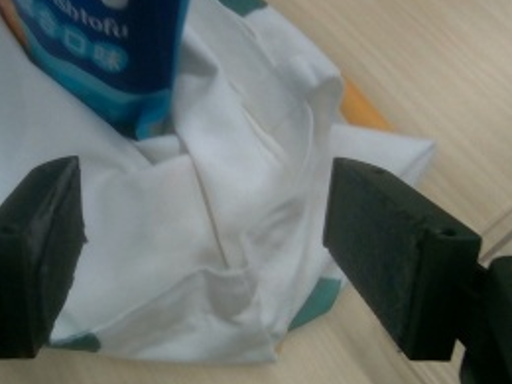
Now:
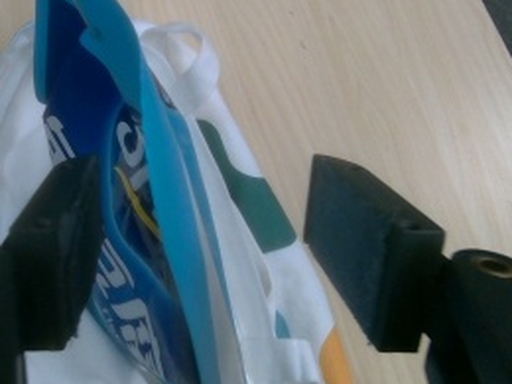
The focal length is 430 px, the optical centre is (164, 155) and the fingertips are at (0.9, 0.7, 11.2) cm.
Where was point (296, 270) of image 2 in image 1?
[280, 30]
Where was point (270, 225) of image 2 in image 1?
out of view
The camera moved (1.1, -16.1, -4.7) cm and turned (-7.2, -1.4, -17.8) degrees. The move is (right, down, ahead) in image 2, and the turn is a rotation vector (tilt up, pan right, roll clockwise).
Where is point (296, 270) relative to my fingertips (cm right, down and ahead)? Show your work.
In image 1: (280, 30)
Lens distortion: small
With the camera's turn undone = (280, 30) rotated by (7.2, 1.4, 17.8) degrees = (339, 15)
Shift in y = 15 − 270 = -255 px
Pixels from centre = 15 − 155 = -140 px
Depth = (focal length × move down − pixels from centre × move ahead) ÷ shift = (430 × (-16.1) − (-140) × (-4.7)) ÷ (-255) = (-6923 − 658) ÷ (-255) = -7581 ÷ (-255) = 29.7 cm
Right of the camera = (x − centre x) × depth ÷ focal length = (296 − 164) × 29.7 ÷ 430 = 9.1 cm
Down from the camera = (y − centre y) × depth ÷ focal length = (270 − 155) × 29.7 ÷ 430 = 7.9 cm
From the fingertips = (right, down, depth) − fingertips = (9.1, 7.9, 29.7) − (0.9, 0.7, 11.2) = (8.2, 7.2, 18.5) cm
If I closed now, would that point be between the fingertips? no
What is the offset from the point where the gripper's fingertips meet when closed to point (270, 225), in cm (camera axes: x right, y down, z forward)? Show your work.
In image 1: out of view, so can't triangulate
Depth by eye ≈ 29.9 cm
Right of the camera = (x − centre x) × depth ÷ focal length = (270 − 164) × 29.9 ÷ 430 = 7.4 cm
Down from the camera = (y − centre y) × depth ÷ focal length = (225 − 155) × 29.9 ÷ 430 = 4.9 cm
From the fingertips = (right, down, depth) − fingertips = (7.4, 4.9, 29.9) − (0.9, 0.7, 11.2) = (6.5, 4.2, 18.7) cm
If I closed now, would that point be between the fingertips? no
